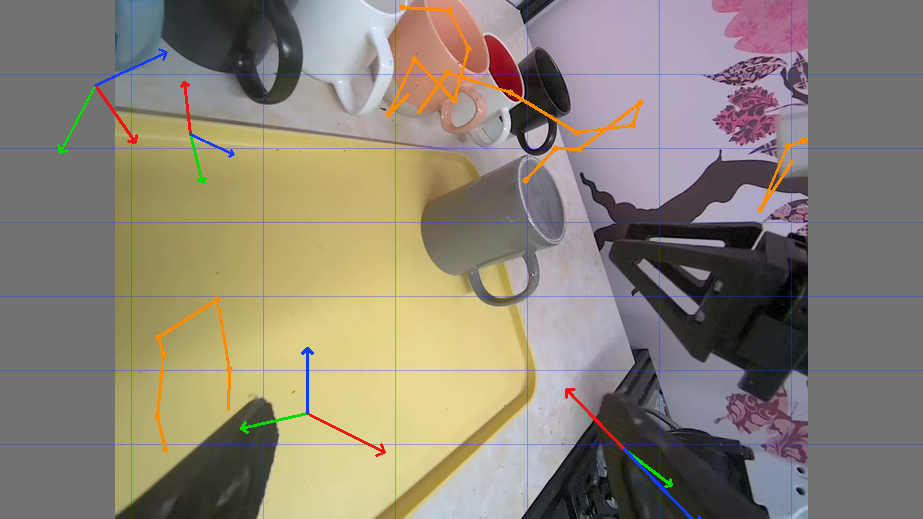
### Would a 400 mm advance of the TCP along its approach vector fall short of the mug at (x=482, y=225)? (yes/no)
no

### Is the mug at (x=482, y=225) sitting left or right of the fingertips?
right

